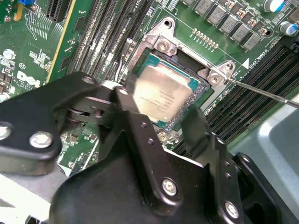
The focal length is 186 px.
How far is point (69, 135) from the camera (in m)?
0.19
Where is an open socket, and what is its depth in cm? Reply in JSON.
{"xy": [161, 44], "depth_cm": 12.7}
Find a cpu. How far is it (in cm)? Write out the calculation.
Position in the image: (165, 95)
Opposite edges: (137, 77), (187, 107)
Apparent span = √((187 - 137)² + (107 - 77)²) = 58 px
True span ≈ 4.8 cm
Depth = focal length · true span / apparent span = 186 · 4.8 / 58 = 15.4 cm
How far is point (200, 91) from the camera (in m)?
0.15
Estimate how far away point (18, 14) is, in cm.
11.9
